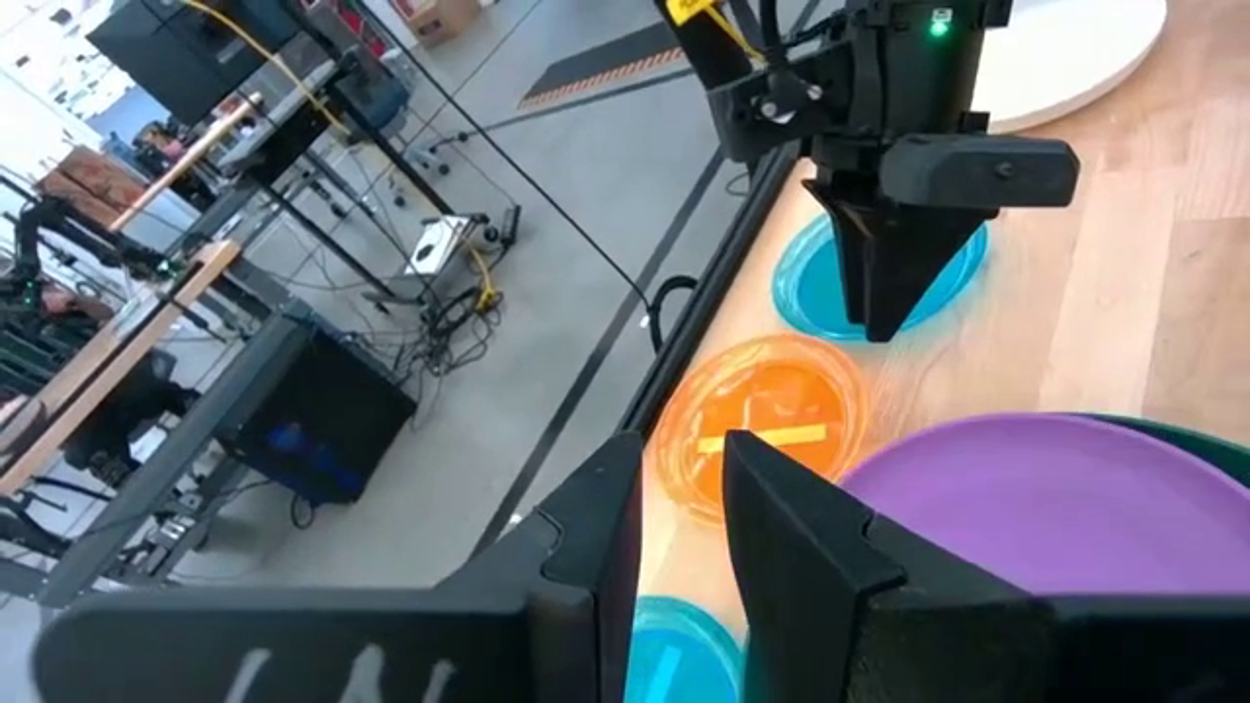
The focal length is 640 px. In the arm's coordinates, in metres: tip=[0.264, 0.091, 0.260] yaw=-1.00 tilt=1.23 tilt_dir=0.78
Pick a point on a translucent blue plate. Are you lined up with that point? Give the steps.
Translucent blue plate: pixel (809, 301)
Going straight down, the gripper lands: below the image
Error right in the image ~ 0.003 m
Error up in the image ~ 0.333 m
Image right, in the arm's axes = (cos(yaw), sin(yaw)) = (cos(-1.00), sin(-1.00)) = (0.540, -0.841)
Image up, in the arm's axes = (-sin(yaw), cos(yaw)) = (0.841, 0.540)
Move = error right * image right + error up * image up = 0.003 * (0.540, -0.841) + 0.333 * (0.841, 0.540) = (0.282, 0.177) m
Goal = tip + move = (0.264, 0.091) + (0.282, 0.177) = (0.546, 0.268) m
Length of the move = sqrt(0.282**2 + 0.177**2) = 0.333 m
Lined up (within 0.02 m)? 0.333 >= 0.02, so no
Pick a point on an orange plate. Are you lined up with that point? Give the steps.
Orange plate: pixel (778, 387)
Going straight down, the gripper lands: below the image
Error right in the image ~ -0.038 m
Error up in the image ~ 0.262 m
Image right, in the arm's axes = (cos(yaw), sin(yaw)) = (cos(-1.00), sin(-1.00)) = (0.540, -0.841)
Image up, in the arm's axes = (-sin(yaw), cos(yaw)) = (0.841, 0.540)
Move = error right * image right + error up * image up = -0.038 * (0.540, -0.841) + 0.262 * (0.841, 0.540) = (0.200, 0.173) m
Goal = tip + move = (0.264, 0.091) + (0.200, 0.173) = (0.464, 0.264) m
Length of the move = sqrt(0.200**2 + 0.173**2) = 0.264 m
Lined up (within 0.02 m)? 0.264 >= 0.02, so no
